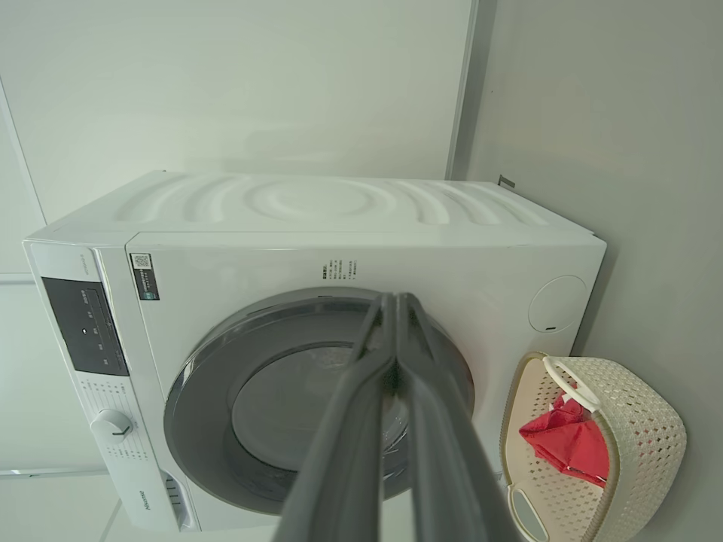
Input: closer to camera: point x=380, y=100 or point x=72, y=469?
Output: Point x=380, y=100.
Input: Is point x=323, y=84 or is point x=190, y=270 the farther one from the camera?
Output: Point x=323, y=84.
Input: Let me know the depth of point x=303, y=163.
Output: 100.6 cm.
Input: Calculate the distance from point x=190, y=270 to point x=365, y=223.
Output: 25.0 cm.
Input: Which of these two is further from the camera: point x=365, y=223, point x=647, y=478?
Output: Point x=365, y=223.
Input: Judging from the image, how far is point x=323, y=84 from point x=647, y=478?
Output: 98.2 cm.
